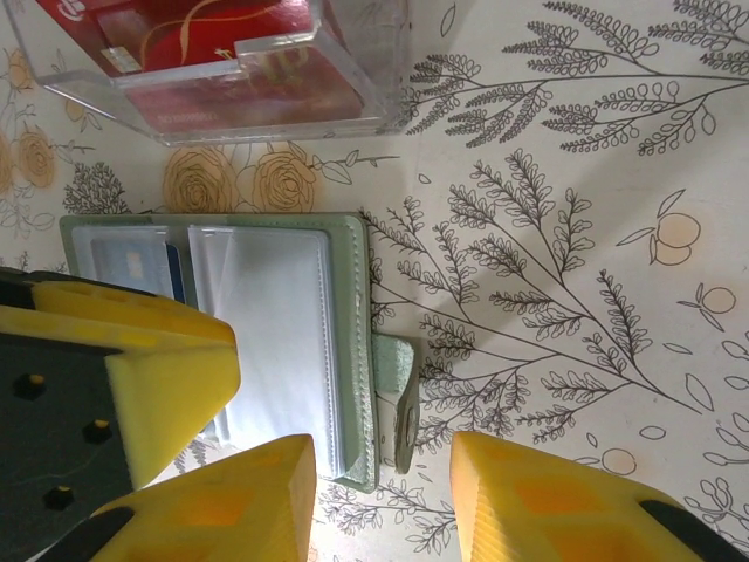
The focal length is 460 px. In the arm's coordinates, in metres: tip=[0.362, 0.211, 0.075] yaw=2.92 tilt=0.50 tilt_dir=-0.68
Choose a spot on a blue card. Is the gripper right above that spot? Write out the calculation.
Blue card: pixel (176, 272)
Where the gripper would land: (466, 352)
Offset right in the picture ≈ -0.117 m
Offset up in the picture ≈ 0.020 m
Picture right, in the arm's axes = (cos(yaw), sin(yaw)) = (cos(2.92), sin(2.92)) = (-0.976, 0.220)
Picture up, in the arm's axes = (-sin(yaw), cos(yaw)) = (-0.220, -0.976)
Move = offset right × picture right + offset up × picture up = -0.117 × (-0.976, 0.220) + 0.020 × (-0.220, -0.976) = (0.110, -0.045) m
New position = tip + move = (0.362, 0.211) + (0.110, -0.045) = (0.472, 0.166) m
Length of the move = √(0.110² + (-0.045)²) = 0.119 m
Lined up (within 0.02 m)? 0.119 ≥ 0.02, so no
